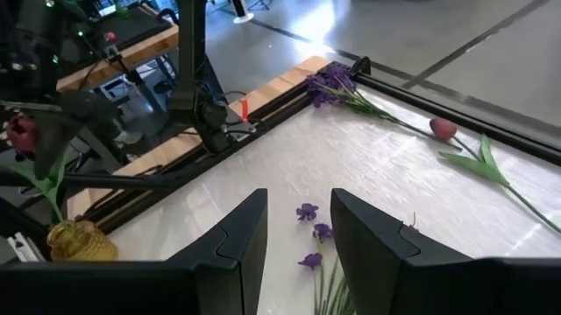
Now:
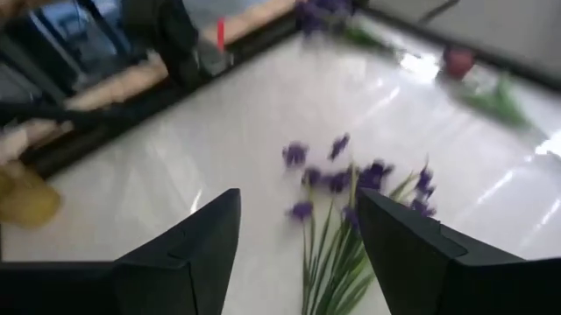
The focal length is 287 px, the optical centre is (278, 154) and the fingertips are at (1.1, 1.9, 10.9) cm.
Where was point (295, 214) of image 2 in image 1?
[307, 264]
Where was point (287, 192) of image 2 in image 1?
[301, 245]
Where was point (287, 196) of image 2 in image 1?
[300, 248]
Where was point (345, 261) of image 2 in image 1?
[348, 303]
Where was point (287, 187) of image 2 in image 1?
[300, 241]
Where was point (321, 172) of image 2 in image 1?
[328, 228]
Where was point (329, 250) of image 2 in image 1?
[335, 295]
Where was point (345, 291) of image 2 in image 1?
out of view
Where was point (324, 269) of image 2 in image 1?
[332, 311]
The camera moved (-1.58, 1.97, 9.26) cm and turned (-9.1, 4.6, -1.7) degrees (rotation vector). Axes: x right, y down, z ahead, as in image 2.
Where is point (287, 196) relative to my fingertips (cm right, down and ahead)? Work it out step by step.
Same point in image 1: (300, 248)
Lens distortion: small, but the point shifts too little to triangulate reliably
Depth ≈ 36.4 cm
Right of the camera = (x - centre x) × depth / focal length = (287 - 278) × 36.4 / 287 = 1.1 cm
Down from the camera = (y - centre y) × depth / focal length = (196 - 154) × 36.4 / 287 = 5.3 cm
Offset = (right, down, depth) - fingertips = (1.1, 5.3, 36.4) - (1.1, 1.9, 10.9) = (0.0, 3.4, 25.5) cm
If I closed now, would that point be between the fingertips? no
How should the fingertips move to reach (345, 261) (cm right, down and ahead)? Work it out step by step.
Same point in image 1: (348, 303)
Lens distortion: small
Corrected for the turn = (348, 303) rotated by (9.1, -4.6, 1.7) degrees = (317, 249)
Parallax in x = 317 - 345 = -28 px
Pixels from centre = 317 - 278 = 39 px
Depth = (focal length × move right - pixels from centre × move ahead) / parallax = (287 × (-1.58) - 39 × 9.26) / (-28) = (-453.46 - 361.14) / (-28) = -814.6 / (-28) = 29.1 cm
Right of the camera = (x - centre x) × depth / focal length = (345 - 278) × 29.1 / 287 = 6.8 cm
Down from the camera = (y - centre y) × depth / focal length = (261 - 154) × 29.1 / 287 = 10.8 cm
Offset = (right, down, depth) - fingertips = (6.8, 10.8, 29.1) - (1.1, 1.9, 10.9) = (5.7, 8.9, 18.2) cm
If I closed now, would that point be between the fingertips? no
